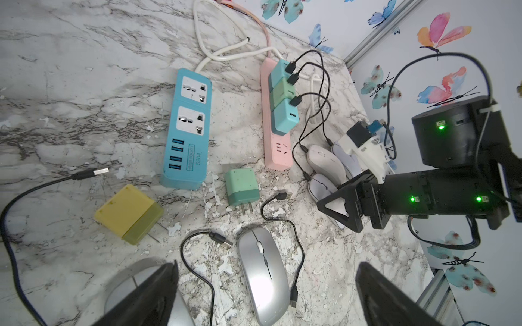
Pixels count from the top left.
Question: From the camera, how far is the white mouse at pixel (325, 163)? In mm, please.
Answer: 375 mm

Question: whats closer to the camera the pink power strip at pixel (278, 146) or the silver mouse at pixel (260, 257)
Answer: the silver mouse

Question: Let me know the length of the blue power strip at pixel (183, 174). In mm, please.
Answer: 162 mm

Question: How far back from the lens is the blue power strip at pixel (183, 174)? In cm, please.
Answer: 21.4 cm

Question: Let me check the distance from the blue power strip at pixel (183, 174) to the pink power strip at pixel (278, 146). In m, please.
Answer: 0.164 m

